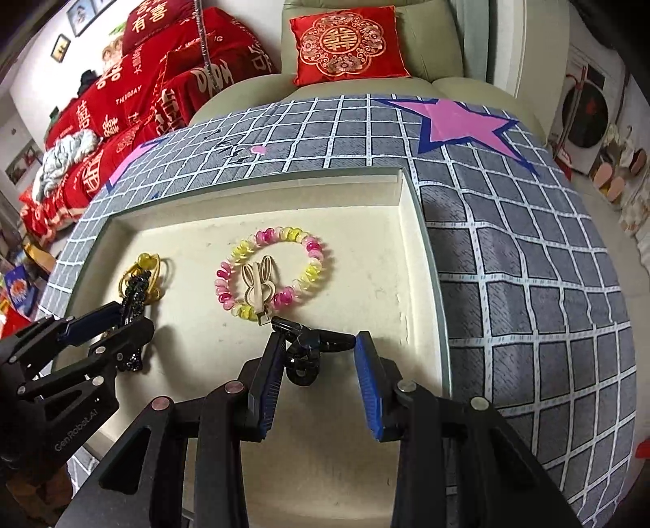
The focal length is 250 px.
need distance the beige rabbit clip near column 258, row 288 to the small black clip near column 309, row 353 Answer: 56 mm
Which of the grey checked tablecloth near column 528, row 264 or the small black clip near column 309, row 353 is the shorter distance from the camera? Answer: the small black clip
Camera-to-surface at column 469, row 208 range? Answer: 163 mm
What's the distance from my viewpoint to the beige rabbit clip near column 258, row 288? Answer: 150 mm
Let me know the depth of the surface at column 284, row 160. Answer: 230 mm
